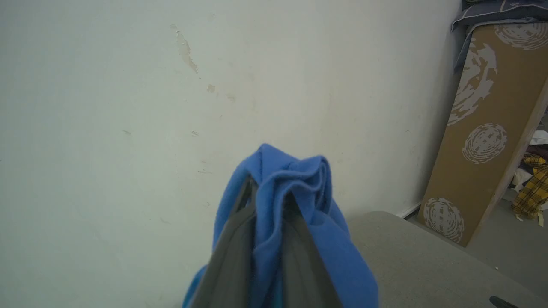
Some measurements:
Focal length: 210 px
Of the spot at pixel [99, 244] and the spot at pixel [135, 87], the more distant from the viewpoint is the spot at pixel [99, 244].
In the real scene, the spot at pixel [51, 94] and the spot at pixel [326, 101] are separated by 0.569 metres, point to point.
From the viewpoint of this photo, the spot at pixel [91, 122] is 0.364 metres away.
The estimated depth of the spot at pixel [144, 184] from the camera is 0.443 metres.
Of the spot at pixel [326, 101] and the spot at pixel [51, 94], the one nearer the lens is the spot at pixel [51, 94].
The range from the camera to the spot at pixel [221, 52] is 0.422 metres.
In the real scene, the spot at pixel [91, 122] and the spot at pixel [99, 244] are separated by 0.270 metres, point to point.
